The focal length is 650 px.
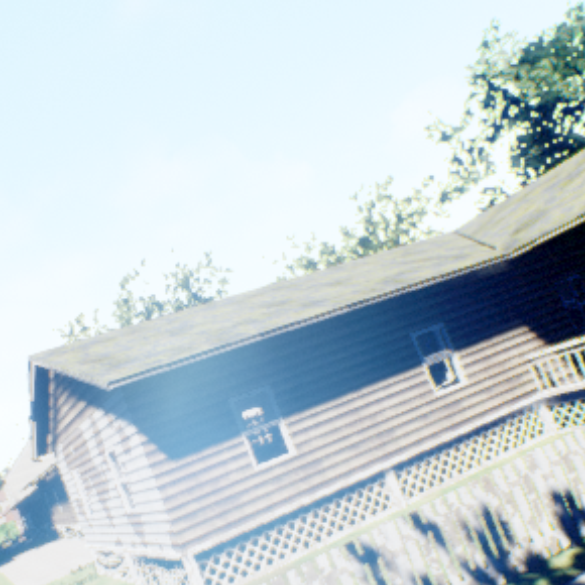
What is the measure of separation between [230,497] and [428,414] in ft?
17.5

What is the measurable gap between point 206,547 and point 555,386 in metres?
10.3

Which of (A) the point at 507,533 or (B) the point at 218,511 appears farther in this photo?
(B) the point at 218,511

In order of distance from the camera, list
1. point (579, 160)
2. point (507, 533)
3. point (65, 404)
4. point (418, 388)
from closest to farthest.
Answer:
point (507, 533)
point (418, 388)
point (65, 404)
point (579, 160)

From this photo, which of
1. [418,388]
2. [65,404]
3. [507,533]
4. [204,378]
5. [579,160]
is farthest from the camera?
[579,160]

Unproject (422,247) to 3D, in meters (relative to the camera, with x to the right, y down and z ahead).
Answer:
(3.91, -1.18, 22.06)

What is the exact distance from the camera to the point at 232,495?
492 inches

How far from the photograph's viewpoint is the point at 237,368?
13529 millimetres

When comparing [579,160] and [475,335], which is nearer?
[475,335]

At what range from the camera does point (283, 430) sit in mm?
13577

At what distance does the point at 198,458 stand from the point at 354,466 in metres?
3.59

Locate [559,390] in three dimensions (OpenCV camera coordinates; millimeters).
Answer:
(6178, 2516, 16491)

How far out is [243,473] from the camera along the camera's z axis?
503 inches

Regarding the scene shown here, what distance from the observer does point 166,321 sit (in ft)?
57.0

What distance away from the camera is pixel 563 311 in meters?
18.6

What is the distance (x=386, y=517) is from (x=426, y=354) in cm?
694

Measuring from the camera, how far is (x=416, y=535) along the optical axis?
749 centimetres

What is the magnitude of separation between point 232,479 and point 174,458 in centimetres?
130

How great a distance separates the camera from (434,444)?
49.5 feet

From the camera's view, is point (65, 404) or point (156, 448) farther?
point (65, 404)

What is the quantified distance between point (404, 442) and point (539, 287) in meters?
6.21

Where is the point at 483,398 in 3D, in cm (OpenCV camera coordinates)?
(445, 271, 1634)

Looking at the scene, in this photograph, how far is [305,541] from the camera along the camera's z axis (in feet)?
46.3
